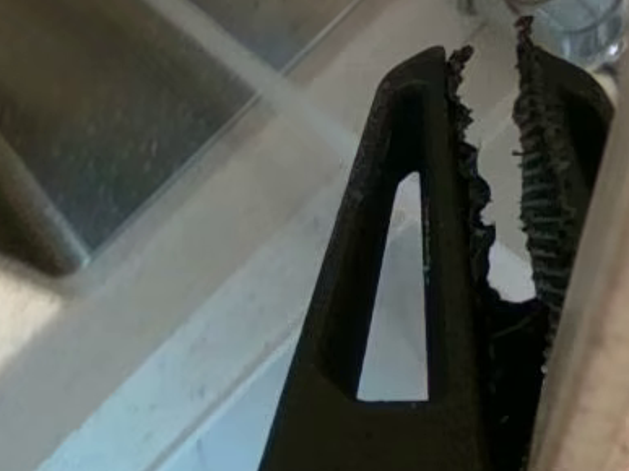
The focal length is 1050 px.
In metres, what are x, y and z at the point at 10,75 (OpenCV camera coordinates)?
(-0.146, -0.079, 0.515)

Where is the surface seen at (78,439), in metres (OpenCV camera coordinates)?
(-0.116, 0.100, 0.550)

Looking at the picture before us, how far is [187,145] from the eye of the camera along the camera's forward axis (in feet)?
1.601

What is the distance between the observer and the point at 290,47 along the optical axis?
483mm

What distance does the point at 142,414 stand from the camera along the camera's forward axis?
0.549m

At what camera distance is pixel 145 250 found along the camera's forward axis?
479 mm

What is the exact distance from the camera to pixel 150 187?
19.11 inches

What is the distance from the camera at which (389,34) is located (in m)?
0.487

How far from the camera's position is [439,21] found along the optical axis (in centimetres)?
50.2

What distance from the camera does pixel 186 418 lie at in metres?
0.548

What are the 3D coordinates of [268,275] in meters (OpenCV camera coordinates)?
(-0.022, 0.019, 0.552)

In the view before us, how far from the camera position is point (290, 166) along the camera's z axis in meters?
0.515
